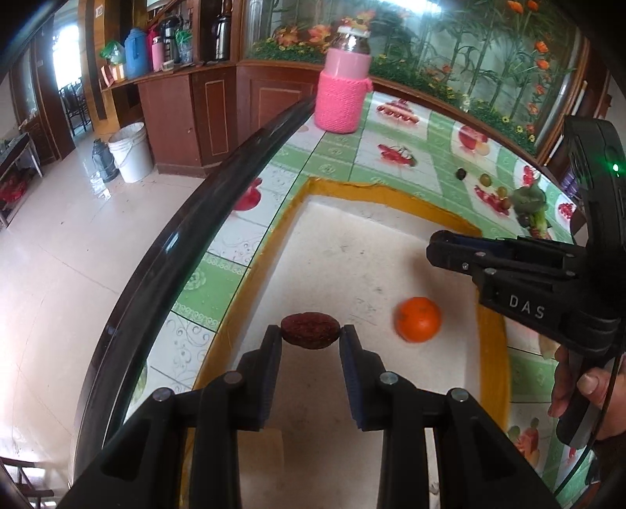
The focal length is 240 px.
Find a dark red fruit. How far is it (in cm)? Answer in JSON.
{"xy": [310, 330], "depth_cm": 11.7}
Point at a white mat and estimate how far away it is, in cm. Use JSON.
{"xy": [344, 251], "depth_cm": 21.0}
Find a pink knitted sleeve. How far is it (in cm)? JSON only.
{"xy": [343, 98], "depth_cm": 29.0}
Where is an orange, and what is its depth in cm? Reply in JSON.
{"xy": [418, 319], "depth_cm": 15.5}
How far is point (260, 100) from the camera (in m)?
1.03
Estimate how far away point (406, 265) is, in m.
0.21
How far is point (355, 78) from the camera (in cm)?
26.4
